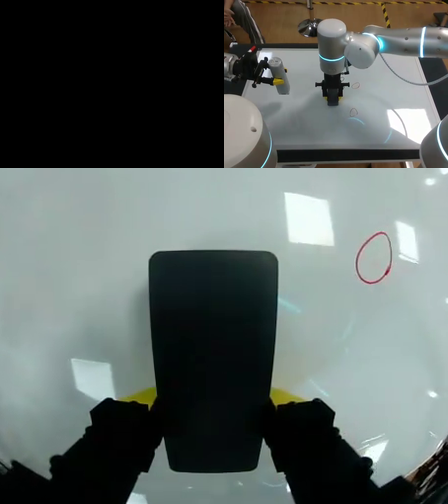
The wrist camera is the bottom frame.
Q: The black eraser at <214, 349> — how wide is it in reality in cm? A rough figure will do. Answer in JSON.
A: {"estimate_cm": 5}
Q: Work out how far the black eraser at <214, 349> is from the camera's viewpoint. In cm, please. A rough figure will do. Answer in JSON.
A: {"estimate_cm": 8}
